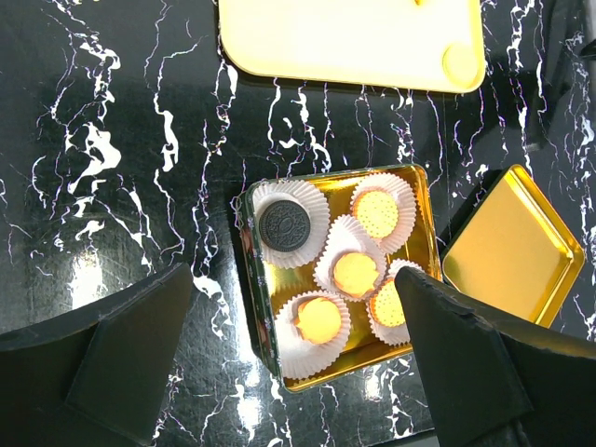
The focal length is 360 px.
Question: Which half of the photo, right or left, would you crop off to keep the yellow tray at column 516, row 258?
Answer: left

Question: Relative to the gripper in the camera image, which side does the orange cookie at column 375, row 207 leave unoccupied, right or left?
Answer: left

